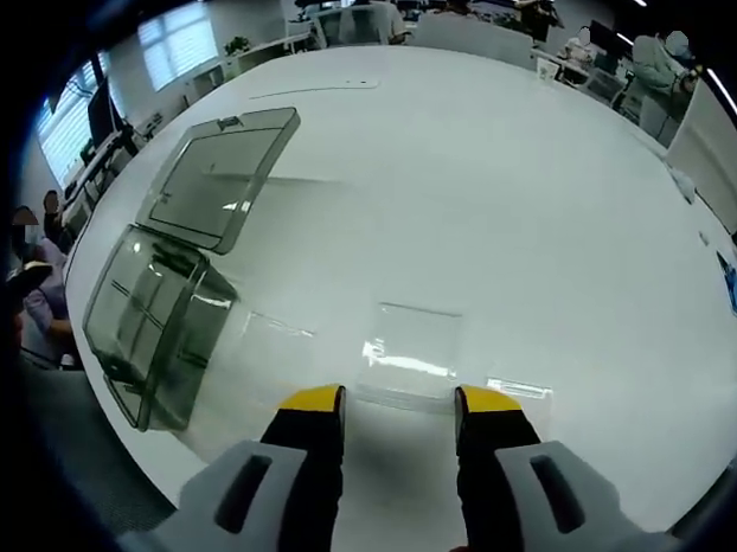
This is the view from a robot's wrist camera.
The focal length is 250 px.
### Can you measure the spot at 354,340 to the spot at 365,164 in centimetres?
16.2

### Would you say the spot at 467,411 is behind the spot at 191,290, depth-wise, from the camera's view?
No.

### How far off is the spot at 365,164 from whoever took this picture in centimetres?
21.7

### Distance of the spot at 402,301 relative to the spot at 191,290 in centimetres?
12.4

